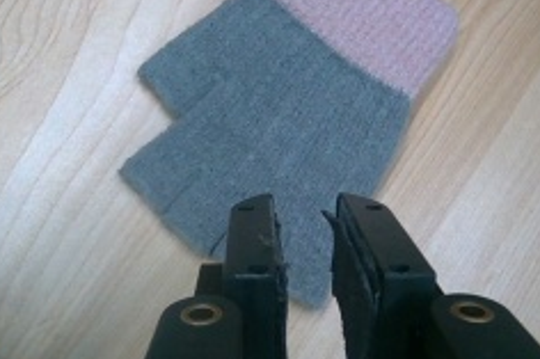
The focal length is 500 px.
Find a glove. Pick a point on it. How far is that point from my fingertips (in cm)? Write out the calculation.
Where the fingertips would meet: at (316, 256), depth ≈ 11.2 cm
Glove: at (287, 81), depth ≈ 20.7 cm
Forward = object depth − fingertip depth = 20.7 − 11.2 = 9.5 cm
Right of the fingertips ≈ -0.4 cm
Down from the fingertips ≈ -7.1 cm
Straight-line distance = √(forward² + right² + down²) = √(9.5² + (-0.4)² + (-7.1)²) = 11.9 cm
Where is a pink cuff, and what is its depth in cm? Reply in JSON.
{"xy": [374, 12], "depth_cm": 22.4}
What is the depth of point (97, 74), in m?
0.21
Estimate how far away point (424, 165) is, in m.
0.22
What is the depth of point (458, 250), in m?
0.21
